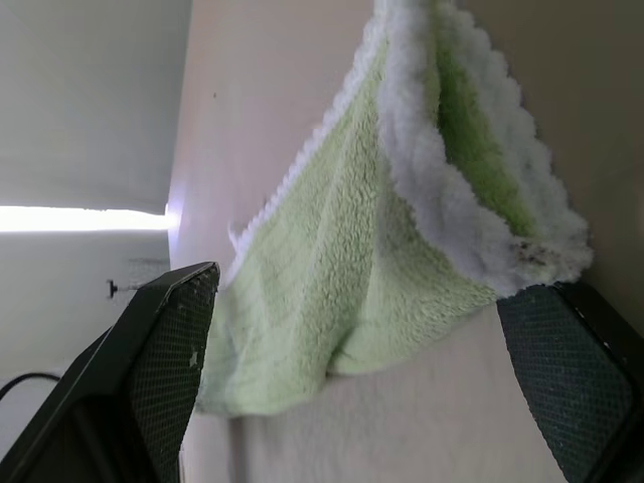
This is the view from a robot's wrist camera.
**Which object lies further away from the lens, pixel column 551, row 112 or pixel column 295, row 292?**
pixel column 295, row 292

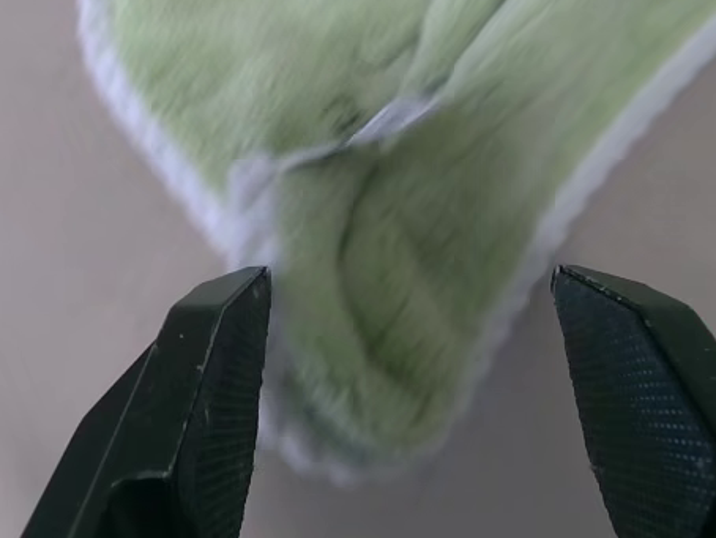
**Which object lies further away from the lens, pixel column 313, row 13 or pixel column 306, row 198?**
pixel column 313, row 13

